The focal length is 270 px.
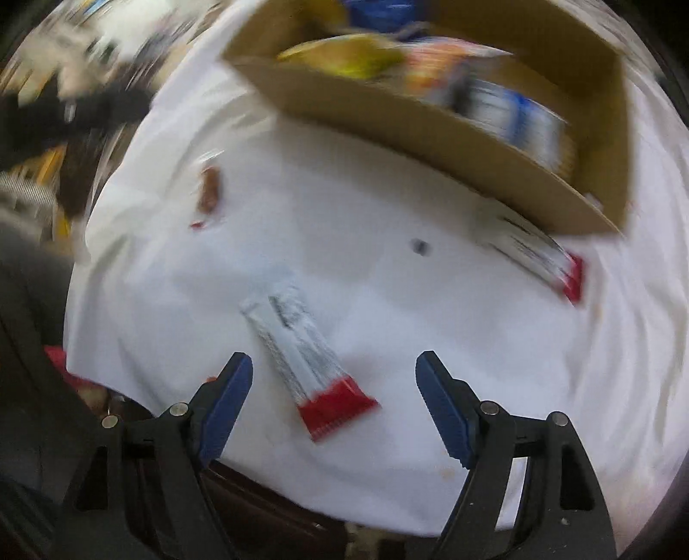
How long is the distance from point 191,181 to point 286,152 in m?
0.093

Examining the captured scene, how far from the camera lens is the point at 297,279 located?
0.587 feet

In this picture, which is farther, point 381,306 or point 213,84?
point 213,84

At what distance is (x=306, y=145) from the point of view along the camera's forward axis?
0.193m

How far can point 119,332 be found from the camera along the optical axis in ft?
0.618

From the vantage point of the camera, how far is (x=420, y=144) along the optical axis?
6.06 inches

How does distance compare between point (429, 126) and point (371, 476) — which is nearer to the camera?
point (429, 126)

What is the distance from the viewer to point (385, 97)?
4.51 inches

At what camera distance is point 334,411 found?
15.7 centimetres

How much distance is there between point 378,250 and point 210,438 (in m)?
0.147

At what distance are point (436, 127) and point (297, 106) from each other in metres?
0.119

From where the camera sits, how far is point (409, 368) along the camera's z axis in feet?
0.523

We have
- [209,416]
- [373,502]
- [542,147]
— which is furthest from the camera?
[373,502]

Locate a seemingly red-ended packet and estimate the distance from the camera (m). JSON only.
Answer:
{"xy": [302, 349], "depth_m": 0.169}

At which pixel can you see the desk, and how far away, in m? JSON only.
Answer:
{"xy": [388, 280], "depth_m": 0.171}

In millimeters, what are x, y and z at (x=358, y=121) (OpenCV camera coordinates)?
(18, -119, 163)

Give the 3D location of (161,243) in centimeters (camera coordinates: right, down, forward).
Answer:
(-15.4, -3.9, 19.9)

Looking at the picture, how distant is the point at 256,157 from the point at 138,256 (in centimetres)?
14.4

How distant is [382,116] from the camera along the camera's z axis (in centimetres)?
14.0
